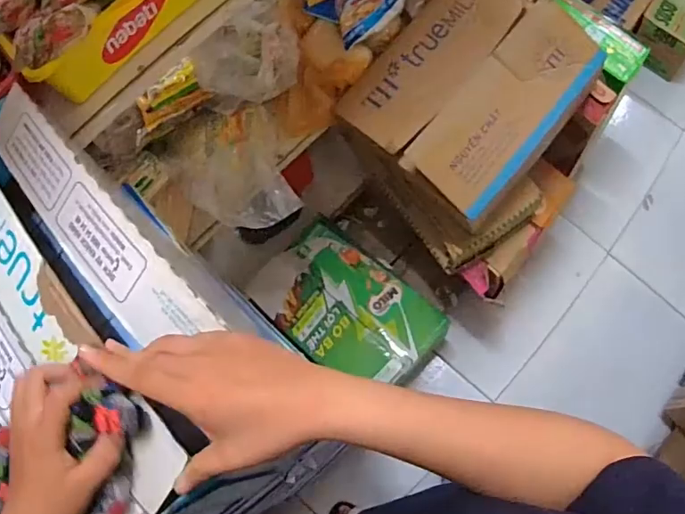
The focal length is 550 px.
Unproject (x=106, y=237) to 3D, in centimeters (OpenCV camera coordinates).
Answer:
(-18.0, -1.2, 39.2)

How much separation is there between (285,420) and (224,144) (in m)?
0.709

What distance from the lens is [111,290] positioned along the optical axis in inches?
15.28

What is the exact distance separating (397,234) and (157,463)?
3.511ft

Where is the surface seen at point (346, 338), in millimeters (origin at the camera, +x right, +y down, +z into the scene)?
(9, 171, 1143)

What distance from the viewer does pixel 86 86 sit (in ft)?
1.838

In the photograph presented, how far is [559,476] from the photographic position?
0.311m

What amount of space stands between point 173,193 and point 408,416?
733 mm

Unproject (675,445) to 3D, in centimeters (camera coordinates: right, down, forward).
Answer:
(81.8, 48.6, 111.8)

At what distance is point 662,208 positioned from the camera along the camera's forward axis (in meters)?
1.318

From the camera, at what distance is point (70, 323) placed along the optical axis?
1.151 feet

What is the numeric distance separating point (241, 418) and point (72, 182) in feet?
0.823

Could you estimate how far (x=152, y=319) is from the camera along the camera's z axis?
37.5 cm

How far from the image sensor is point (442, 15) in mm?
902

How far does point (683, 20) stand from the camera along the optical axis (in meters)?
1.237

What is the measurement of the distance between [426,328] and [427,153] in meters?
0.420

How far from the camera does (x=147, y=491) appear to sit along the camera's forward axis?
12.42 inches
